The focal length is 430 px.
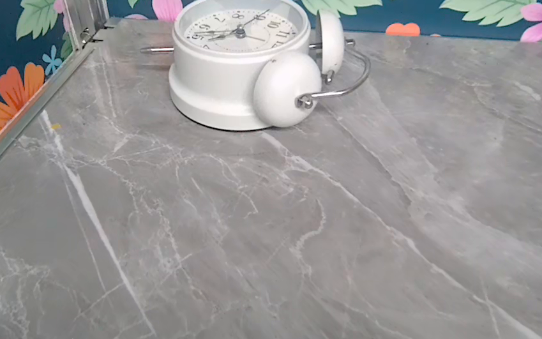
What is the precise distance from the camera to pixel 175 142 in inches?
11.67

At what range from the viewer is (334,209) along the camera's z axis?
258 millimetres

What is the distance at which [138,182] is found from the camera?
0.881 ft

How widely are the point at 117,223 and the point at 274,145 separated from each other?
0.12m

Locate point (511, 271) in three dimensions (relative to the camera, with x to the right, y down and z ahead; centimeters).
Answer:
(11.8, 4.6, 23.5)

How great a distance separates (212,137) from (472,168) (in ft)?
0.55

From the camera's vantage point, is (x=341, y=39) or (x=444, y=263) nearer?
(x=444, y=263)

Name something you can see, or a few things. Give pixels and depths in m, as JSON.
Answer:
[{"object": "white twin-bell alarm clock", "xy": [239, 60], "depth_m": 0.277}]

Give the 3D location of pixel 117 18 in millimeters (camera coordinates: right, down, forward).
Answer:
(-181, -165, 472)

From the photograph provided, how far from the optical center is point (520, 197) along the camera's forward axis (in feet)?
0.89

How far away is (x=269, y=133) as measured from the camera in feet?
1.01

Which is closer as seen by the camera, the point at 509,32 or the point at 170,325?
the point at 170,325

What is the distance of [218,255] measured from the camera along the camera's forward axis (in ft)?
0.76

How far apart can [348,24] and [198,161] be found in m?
0.25

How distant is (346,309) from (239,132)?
138 millimetres

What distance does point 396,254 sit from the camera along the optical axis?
23.9cm

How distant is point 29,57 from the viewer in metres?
0.41

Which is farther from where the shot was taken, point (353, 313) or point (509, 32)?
point (509, 32)
